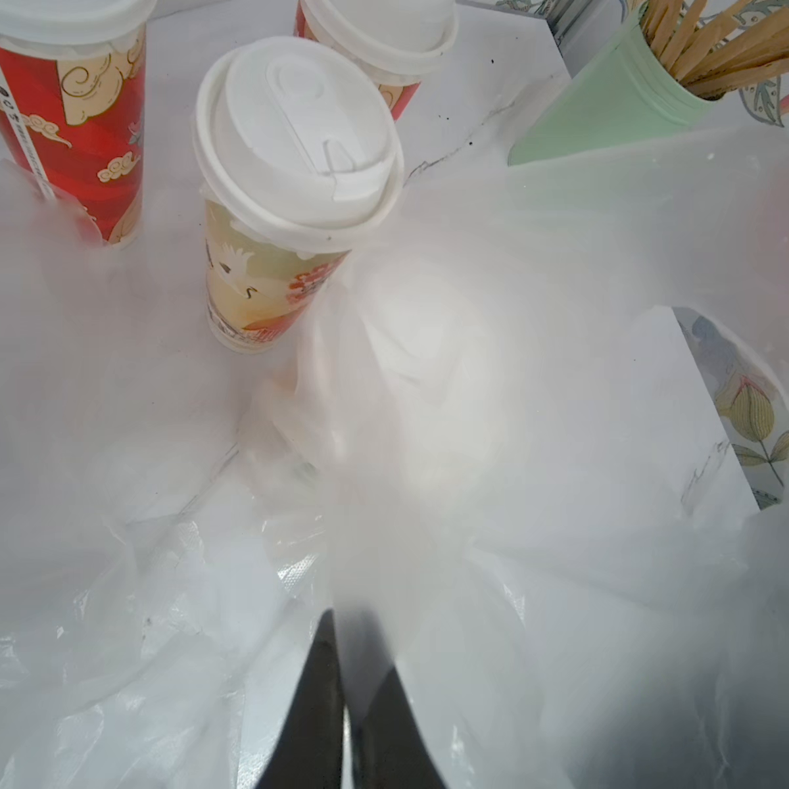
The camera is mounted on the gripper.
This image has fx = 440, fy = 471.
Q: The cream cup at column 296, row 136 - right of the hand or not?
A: No.
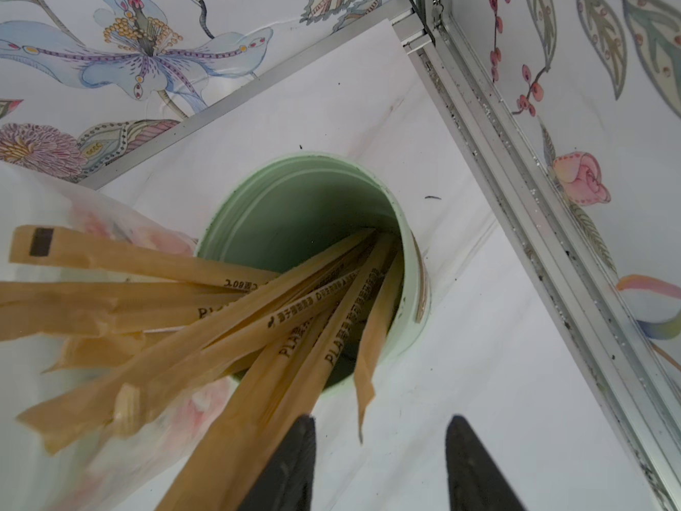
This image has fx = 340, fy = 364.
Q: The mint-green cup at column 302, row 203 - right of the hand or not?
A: No.
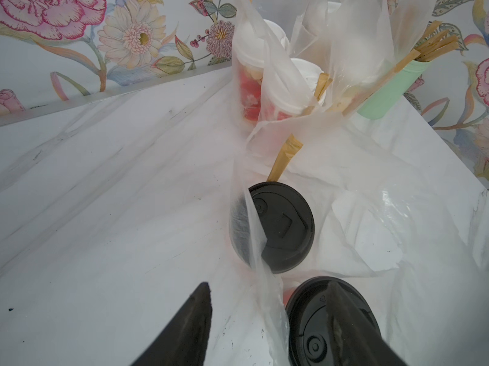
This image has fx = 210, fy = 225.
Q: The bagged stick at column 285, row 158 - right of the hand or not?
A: Yes.
